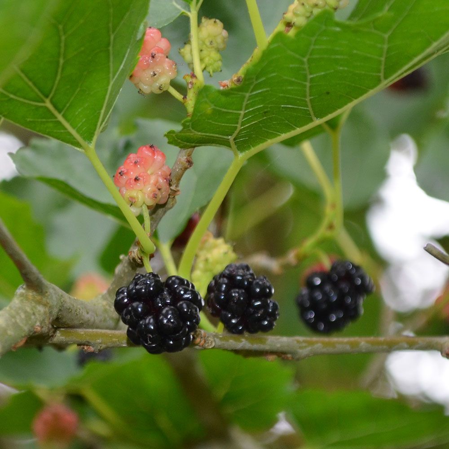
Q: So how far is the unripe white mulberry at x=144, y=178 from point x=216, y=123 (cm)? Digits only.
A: 1.6
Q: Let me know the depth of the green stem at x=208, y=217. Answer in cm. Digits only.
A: 15.9
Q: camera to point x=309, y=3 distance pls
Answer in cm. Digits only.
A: 15.2
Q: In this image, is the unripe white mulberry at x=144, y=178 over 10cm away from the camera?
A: yes
